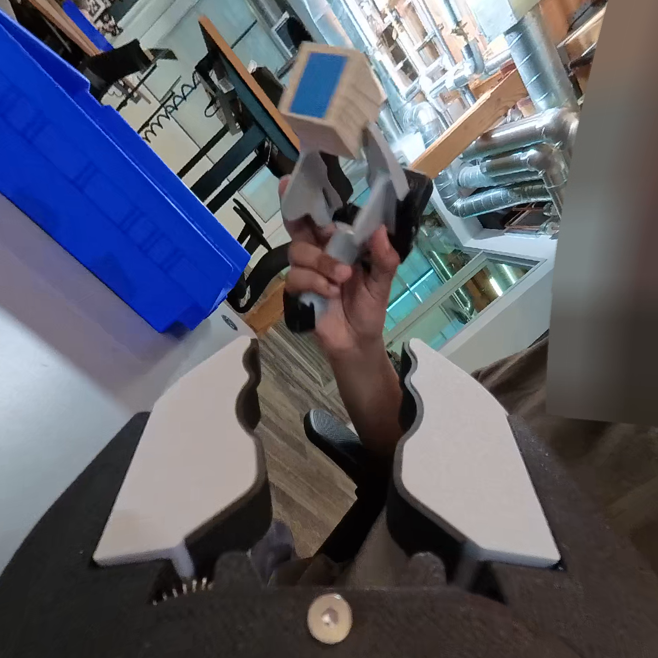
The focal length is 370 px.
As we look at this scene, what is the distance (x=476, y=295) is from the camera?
15.511ft

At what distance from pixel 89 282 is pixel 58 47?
11.023 ft

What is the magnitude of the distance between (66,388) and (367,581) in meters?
0.245

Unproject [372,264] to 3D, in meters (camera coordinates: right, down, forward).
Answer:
(0.037, -0.050, 0.313)

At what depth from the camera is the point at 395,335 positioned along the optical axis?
4323mm

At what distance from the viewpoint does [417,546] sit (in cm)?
6.8

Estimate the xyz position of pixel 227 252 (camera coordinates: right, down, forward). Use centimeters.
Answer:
(-14.4, -10.4, 55.3)

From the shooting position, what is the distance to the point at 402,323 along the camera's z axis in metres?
4.314

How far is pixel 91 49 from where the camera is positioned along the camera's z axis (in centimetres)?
283.0

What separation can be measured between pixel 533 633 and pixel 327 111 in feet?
0.761

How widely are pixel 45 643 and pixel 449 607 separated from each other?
0.182 ft

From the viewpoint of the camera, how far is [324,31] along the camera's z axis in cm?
477.5

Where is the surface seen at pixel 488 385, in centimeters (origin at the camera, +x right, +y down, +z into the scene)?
(16.1, 6.0, 36.5)

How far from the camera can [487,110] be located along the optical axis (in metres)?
2.857

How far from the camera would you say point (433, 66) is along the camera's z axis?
3.843 meters

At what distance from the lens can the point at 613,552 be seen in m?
0.057
